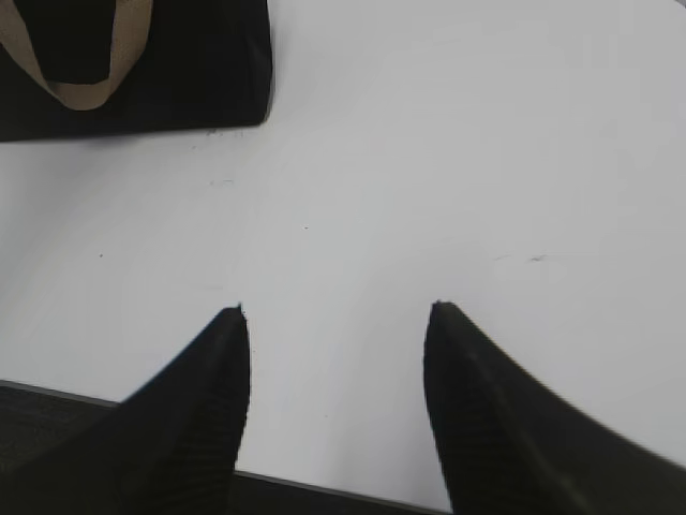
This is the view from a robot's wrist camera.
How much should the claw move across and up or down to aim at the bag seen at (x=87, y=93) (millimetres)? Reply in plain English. Approximately 192mm to the left and 4mm up.
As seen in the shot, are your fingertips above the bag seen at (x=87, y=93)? No.
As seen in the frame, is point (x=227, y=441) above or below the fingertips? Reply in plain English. Point (x=227, y=441) appears below the fingertips in the frame.
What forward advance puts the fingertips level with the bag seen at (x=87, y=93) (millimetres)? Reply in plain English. 332mm along the approach axis.
